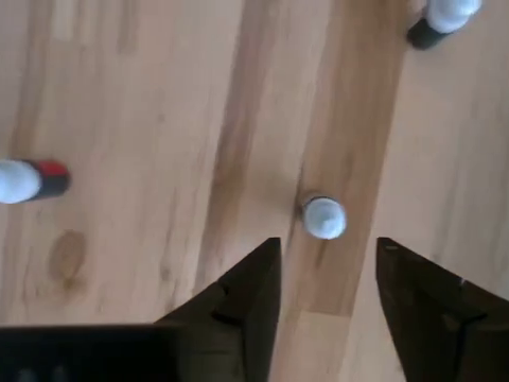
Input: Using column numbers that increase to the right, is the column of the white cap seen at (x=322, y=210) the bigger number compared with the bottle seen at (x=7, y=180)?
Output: Yes.
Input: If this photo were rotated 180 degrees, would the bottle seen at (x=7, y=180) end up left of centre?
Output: No.
